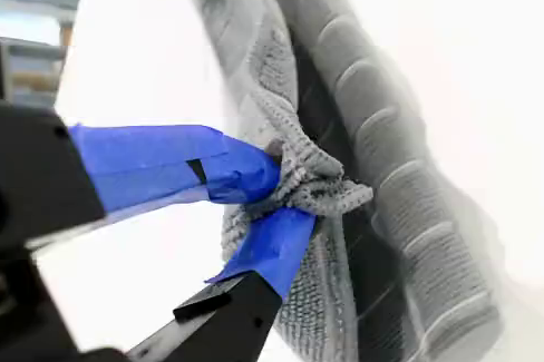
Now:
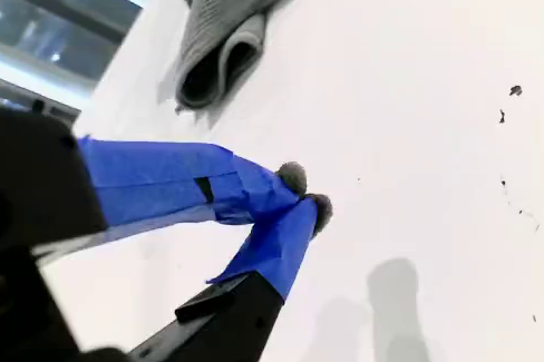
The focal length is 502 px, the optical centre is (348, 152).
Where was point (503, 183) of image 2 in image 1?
out of view
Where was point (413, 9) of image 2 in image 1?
out of view
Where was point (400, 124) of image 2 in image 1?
out of view
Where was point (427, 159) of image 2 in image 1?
out of view
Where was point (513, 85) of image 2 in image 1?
out of view
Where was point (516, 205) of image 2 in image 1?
out of view
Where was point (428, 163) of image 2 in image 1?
out of view
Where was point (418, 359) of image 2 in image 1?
out of view
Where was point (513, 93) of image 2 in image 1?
out of view
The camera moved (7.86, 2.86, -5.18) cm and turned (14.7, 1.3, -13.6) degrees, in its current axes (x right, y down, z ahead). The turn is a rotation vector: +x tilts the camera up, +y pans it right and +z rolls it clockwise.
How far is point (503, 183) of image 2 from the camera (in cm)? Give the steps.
Same point in image 1: out of view, so can't triangulate
Depth by eye ≈ 13.4 cm
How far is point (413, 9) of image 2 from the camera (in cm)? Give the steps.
Same point in image 1: out of view, so can't triangulate
Depth by eye ≈ 19.6 cm
